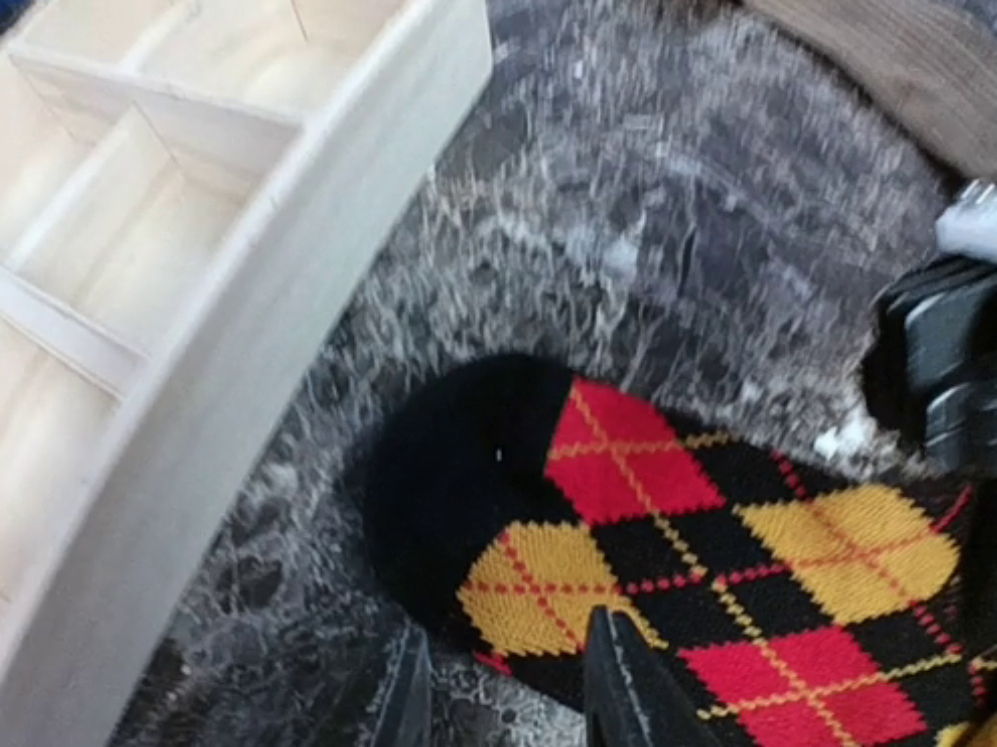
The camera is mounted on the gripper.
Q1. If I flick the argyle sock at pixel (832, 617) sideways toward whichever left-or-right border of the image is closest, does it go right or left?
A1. right

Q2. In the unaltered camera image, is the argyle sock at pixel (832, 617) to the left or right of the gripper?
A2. right

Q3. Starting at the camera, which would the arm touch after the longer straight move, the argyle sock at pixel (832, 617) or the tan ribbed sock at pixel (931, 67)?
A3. the tan ribbed sock

